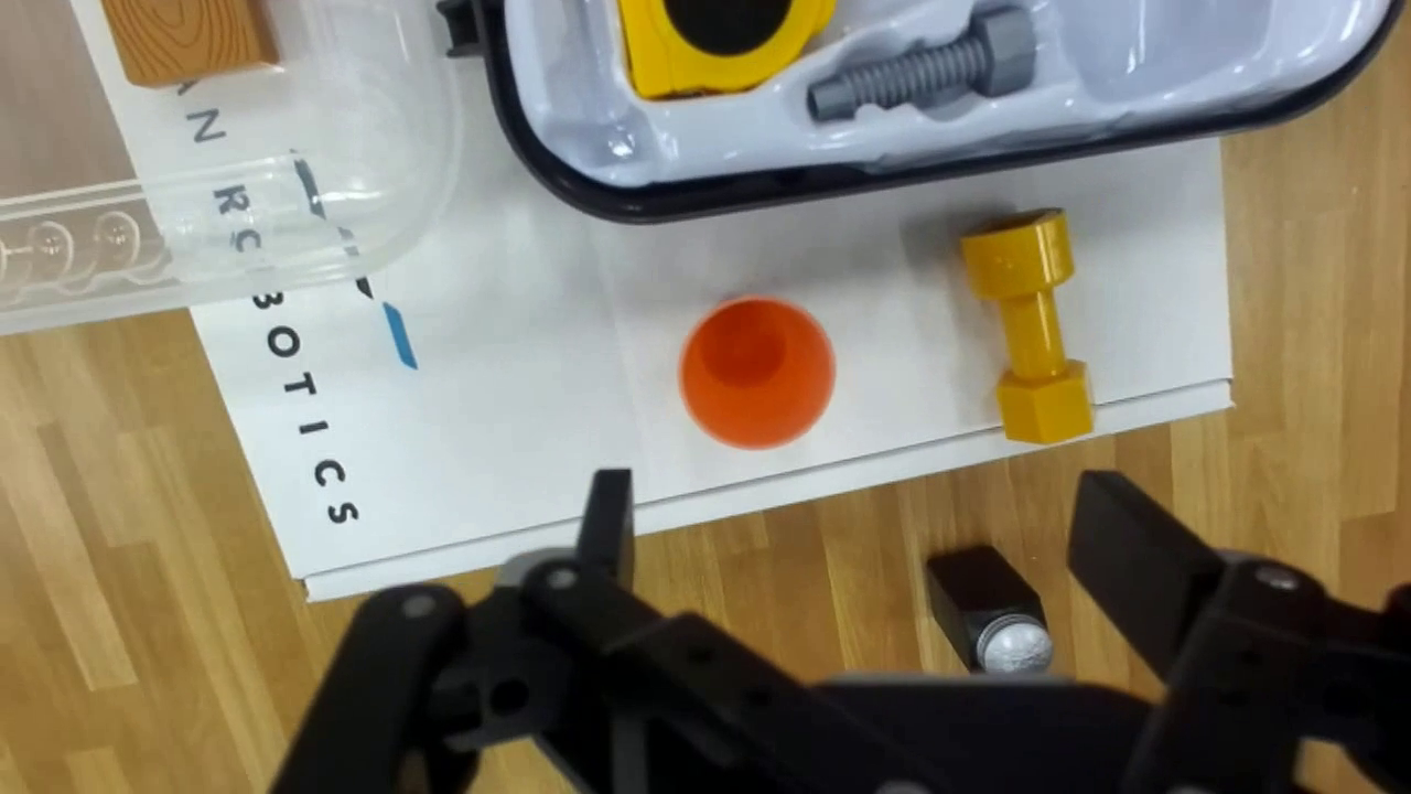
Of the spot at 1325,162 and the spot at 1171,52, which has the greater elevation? The spot at 1171,52
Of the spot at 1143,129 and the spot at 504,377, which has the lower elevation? The spot at 504,377
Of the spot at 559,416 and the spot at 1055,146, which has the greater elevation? The spot at 1055,146
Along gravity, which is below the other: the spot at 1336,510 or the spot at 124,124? The spot at 1336,510
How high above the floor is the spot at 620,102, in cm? ~16.1 cm
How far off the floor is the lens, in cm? ~37.4 cm
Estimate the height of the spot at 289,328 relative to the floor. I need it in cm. ~11.4 cm
